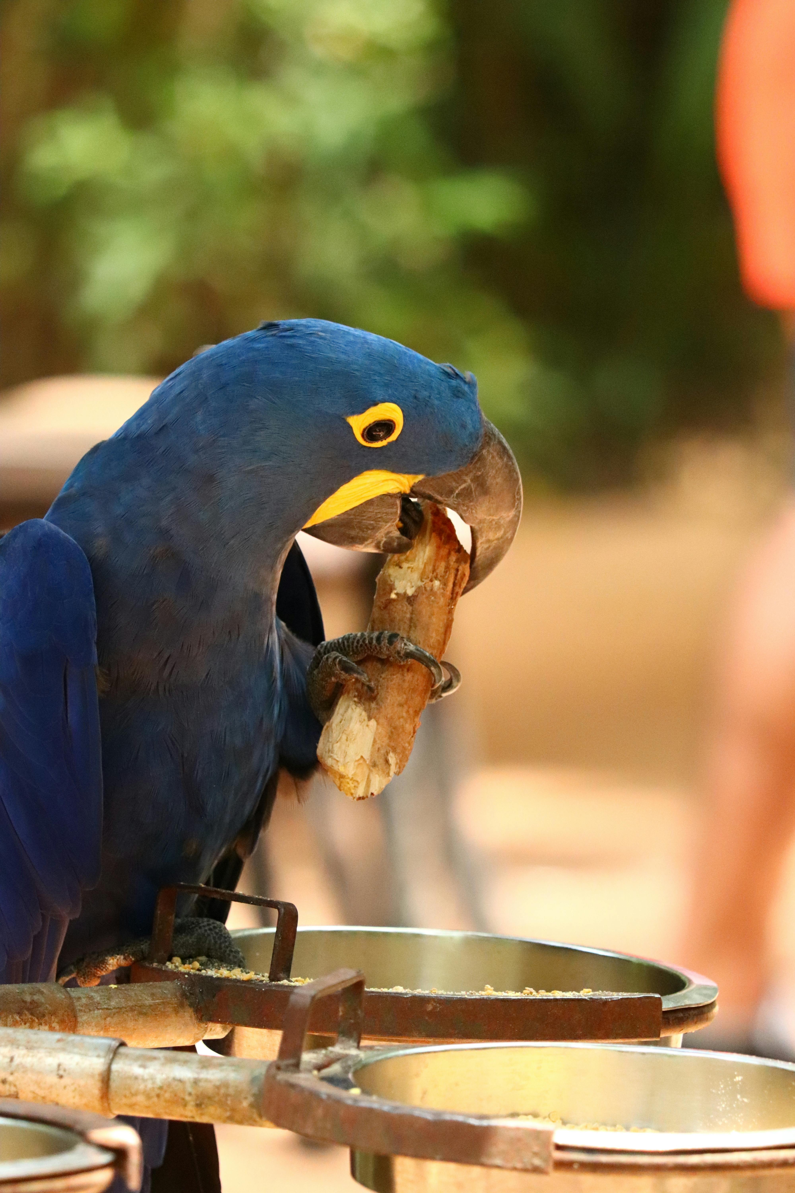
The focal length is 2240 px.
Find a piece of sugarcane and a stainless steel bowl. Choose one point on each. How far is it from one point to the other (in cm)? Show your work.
Piece of sugarcane: at (398, 686), depth ≈ 98.5 cm
Stainless steel bowl: at (501, 966), depth ≈ 97.2 cm
Gap in the image plane ≈ 12.9 cm
Depth gap = 98.5 - 97.2 = 1.3 cm
Straight-line distance = √(gap in the image plane² + depth gap²) = √(12.9² + 1.3²) = 13.0 cm
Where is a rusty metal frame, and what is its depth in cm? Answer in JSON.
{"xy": [408, 1002], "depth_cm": 85.4}
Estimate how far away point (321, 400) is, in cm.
92.4
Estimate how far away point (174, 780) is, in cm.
99.6
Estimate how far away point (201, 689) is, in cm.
98.6
